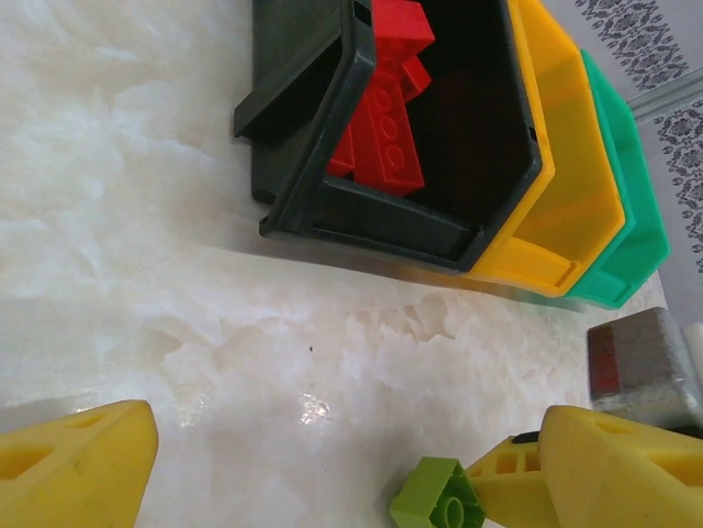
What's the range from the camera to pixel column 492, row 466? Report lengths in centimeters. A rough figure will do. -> About 19 centimeters
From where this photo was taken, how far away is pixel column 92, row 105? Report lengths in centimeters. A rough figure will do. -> About 15 centimeters
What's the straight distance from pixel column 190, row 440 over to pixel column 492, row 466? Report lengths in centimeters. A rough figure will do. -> About 13 centimeters
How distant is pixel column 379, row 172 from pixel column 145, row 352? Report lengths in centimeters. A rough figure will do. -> About 13 centimeters
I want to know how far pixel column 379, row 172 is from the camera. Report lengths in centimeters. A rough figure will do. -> About 21 centimeters
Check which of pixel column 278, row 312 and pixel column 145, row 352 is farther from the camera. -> Pixel column 278, row 312
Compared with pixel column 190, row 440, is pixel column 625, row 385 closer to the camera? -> Yes
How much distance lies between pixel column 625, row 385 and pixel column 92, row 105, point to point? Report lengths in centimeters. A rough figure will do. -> About 19 centimeters
